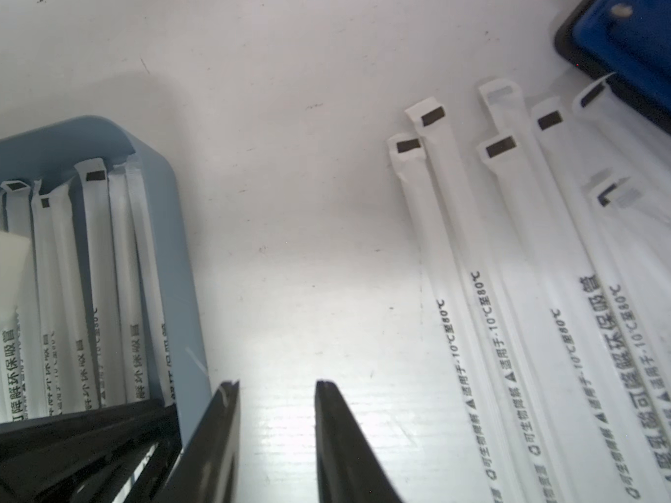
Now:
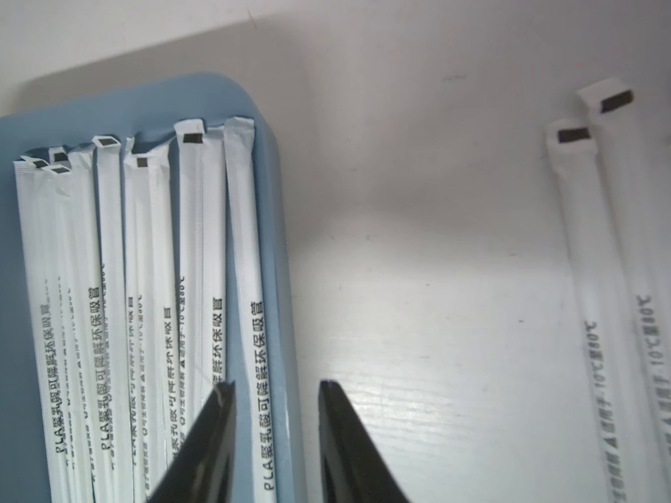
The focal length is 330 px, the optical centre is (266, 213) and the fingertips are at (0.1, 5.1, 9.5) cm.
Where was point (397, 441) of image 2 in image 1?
[305, 438]
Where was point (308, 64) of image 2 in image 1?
[194, 103]
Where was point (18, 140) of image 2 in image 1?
out of view
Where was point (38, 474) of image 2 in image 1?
out of view
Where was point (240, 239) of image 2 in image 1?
[147, 266]
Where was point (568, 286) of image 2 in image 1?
[422, 273]
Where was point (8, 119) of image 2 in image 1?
out of view
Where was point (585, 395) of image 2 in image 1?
[448, 366]
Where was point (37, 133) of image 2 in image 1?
out of view
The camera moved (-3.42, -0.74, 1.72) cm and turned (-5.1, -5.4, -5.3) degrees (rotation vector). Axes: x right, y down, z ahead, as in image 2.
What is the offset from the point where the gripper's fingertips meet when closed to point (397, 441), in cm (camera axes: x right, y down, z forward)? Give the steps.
Match in image 1: (305, 438)
Lens distortion: small
Corrected for the turn = (305, 438) rotated by (5.1, 5.4, 5.3) degrees = (315, 404)
Parallax in x = 315 - 397 = -82 px
Pixels from centre = 315 - 266 = 49 px
Depth = (focal length * move right - pixels from centre * move ahead) / parallax = (330 * (-3.42) - 49 * 1.72) / (-82) = (-1128.6 - 84.28) / (-82) = -1212.88 / (-82) = 14.8 cm
Right of the camera: about 5.9 cm
Down from the camera: about 9.5 cm
Offset = (right, down, depth) - fingertips = (5.9, 9.5, 14.8) - (0.1, 5.1, 9.5) = (5.8, 4.4, 5.3) cm
Would the fingertips close on that exact spot? no
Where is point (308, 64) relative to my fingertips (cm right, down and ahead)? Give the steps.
Match in image 1: (194, 103)
Lens distortion: small
Corrected for the turn = (194, 103) rotated by (5.1, 5.4, 5.3) degrees = (236, 66)
Parallax in x = 236 - 308 = -72 px
Pixels from centre = 236 - 266 = -30 px
Depth = (focal length * move right - pixels from centre * move ahead) / parallax = (330 * (-3.42) - (-30) * 1.72) / (-72) = (-1128.6 - (-51.6)) / (-72) = -1077 / (-72) = 15.0 cm
Right of the camera: about 1.9 cm
Down from the camera: about -6.3 cm
Offset = (right, down, depth) - fingertips = (1.9, -6.3, 15.0) - (0.1, 5.1, 9.5) = (1.8, -11.4, 5.5) cm
Would the fingertips close on that exact spot? no
